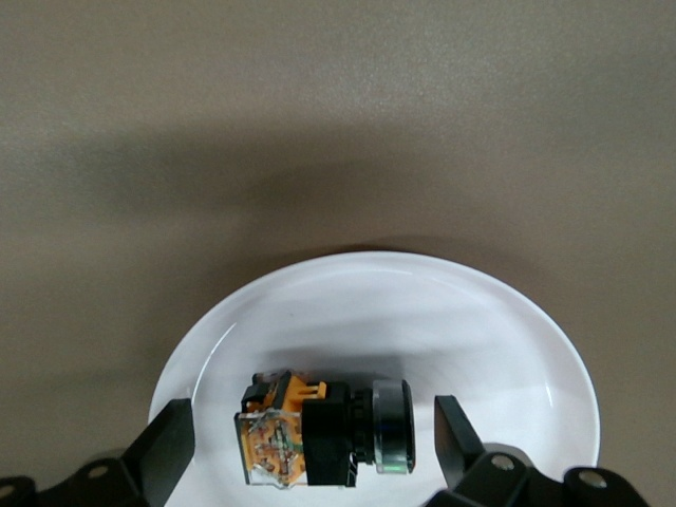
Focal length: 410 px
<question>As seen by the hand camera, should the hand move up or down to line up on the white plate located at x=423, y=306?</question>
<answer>up</answer>
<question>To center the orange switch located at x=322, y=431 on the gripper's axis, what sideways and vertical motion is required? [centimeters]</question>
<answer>0.4 cm right; 0.5 cm down</answer>
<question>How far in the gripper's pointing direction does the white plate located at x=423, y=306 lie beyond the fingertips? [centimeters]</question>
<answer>0.5 cm</answer>
